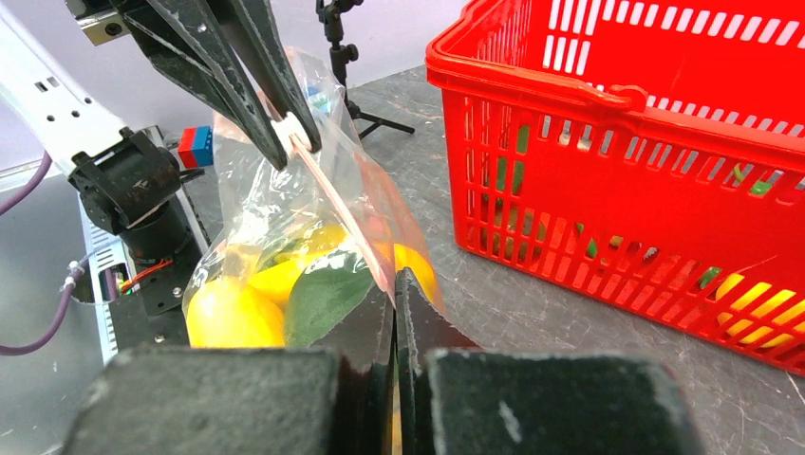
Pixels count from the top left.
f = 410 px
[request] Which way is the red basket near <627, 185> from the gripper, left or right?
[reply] Going by the photo, right.
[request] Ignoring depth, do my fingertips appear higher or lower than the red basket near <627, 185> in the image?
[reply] The fingertips are lower in the image.
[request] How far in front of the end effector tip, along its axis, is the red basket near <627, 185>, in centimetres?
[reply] About 13.7 cm, forward only.
